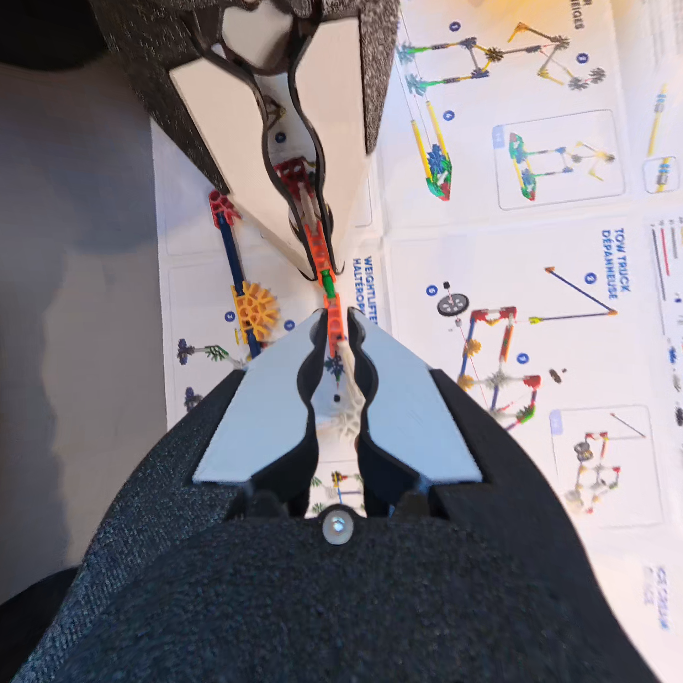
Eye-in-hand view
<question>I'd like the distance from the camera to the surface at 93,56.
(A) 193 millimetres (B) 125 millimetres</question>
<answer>A</answer>
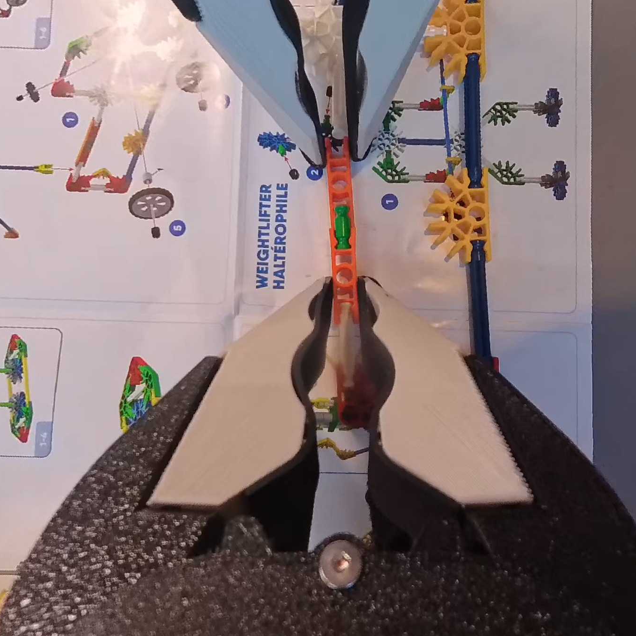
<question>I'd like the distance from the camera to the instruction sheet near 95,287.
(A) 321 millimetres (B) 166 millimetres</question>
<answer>B</answer>
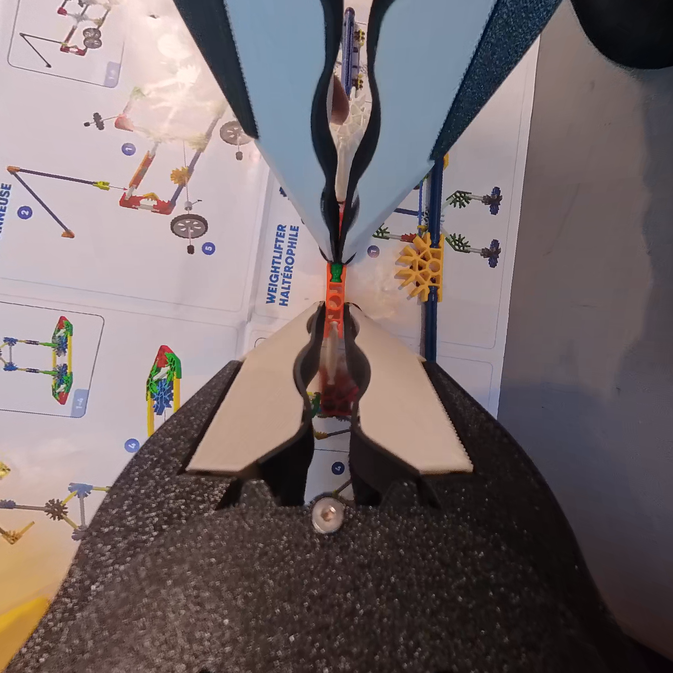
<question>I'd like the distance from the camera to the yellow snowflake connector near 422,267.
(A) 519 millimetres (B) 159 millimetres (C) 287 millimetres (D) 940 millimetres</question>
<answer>B</answer>
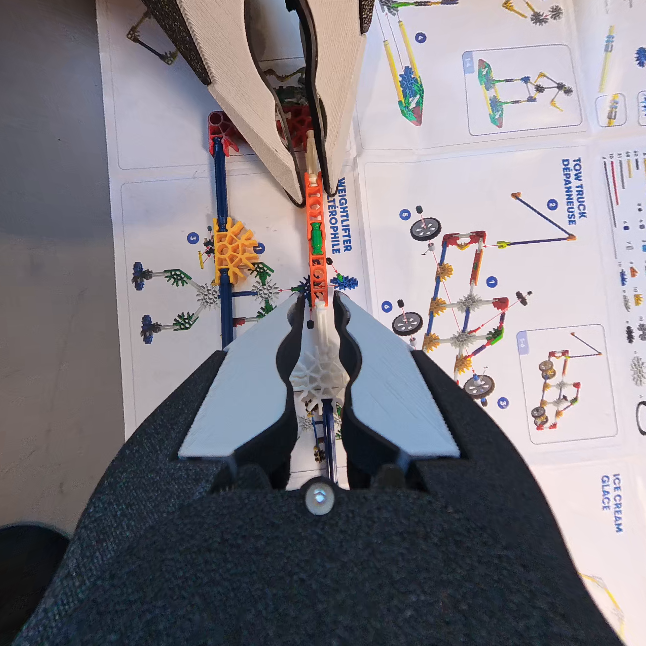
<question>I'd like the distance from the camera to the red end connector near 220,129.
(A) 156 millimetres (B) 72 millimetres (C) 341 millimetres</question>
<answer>A</answer>
